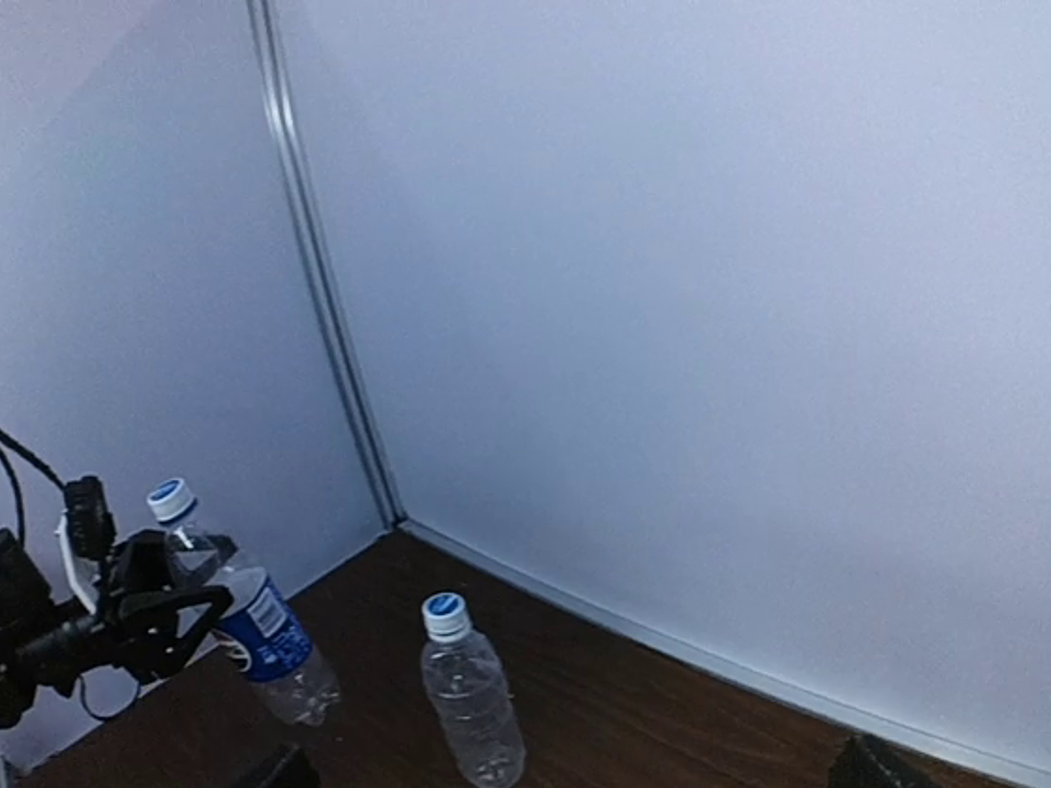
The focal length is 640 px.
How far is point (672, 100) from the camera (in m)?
0.41
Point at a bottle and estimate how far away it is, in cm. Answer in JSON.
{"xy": [464, 670], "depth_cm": 44.9}
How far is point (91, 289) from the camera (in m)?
0.59
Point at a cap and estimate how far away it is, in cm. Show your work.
Position in the image: (447, 618)
Edge pixels: (439, 593), (453, 640)
Size in pixels = sqrt((453 - 439)^2 + (640 - 593)^2) = 49 px
True size ≈ 3.6 cm
Distance = focal length * true size / size in pixels = 640 * 3.6 / 49 = 47.0 cm
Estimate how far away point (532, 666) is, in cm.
66.0
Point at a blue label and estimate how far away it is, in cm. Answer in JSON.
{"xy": [263, 636], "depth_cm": 41.6}
